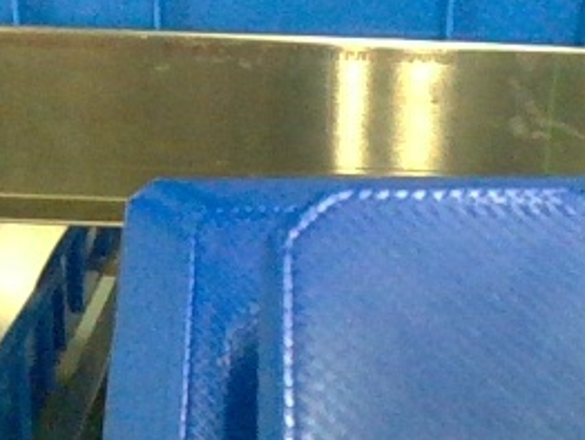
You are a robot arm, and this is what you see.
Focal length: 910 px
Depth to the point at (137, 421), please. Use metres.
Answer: 0.065m
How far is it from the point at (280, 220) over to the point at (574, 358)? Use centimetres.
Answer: 2.3cm
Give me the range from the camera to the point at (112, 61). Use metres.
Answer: 0.391m
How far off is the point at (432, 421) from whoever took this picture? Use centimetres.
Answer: 6.0cm
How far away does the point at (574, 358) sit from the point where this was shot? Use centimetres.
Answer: 6.3cm
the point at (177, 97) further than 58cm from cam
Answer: No
